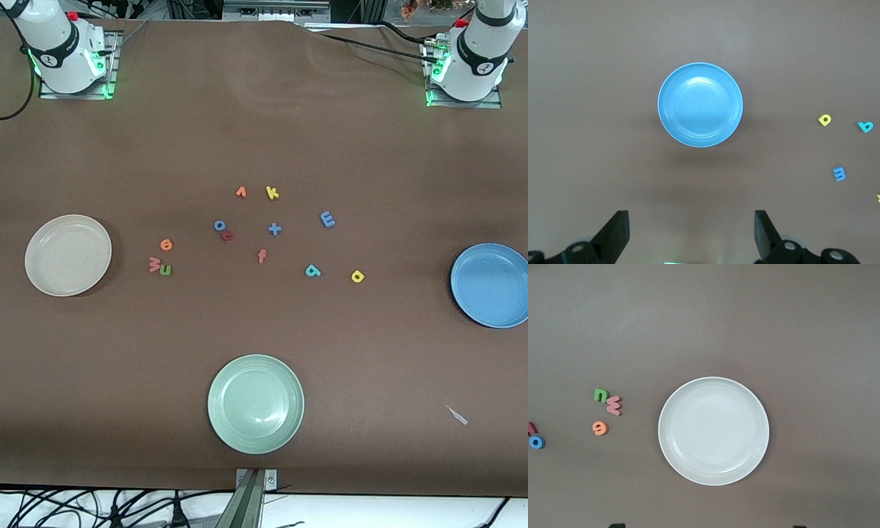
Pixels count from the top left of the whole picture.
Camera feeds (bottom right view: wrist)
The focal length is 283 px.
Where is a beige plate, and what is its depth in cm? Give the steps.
Location: (714, 430)
Endpoints: (658, 431), (769, 431)
Size in the image = 769 - 658 = 111 px
Actual size ~ 20.1 cm
Distance = focal length * actual size / size in the image = 283 * 20.1 / 111 = 51.2 cm
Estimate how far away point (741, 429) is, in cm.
52.1
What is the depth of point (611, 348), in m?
0.510
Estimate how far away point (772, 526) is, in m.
0.559
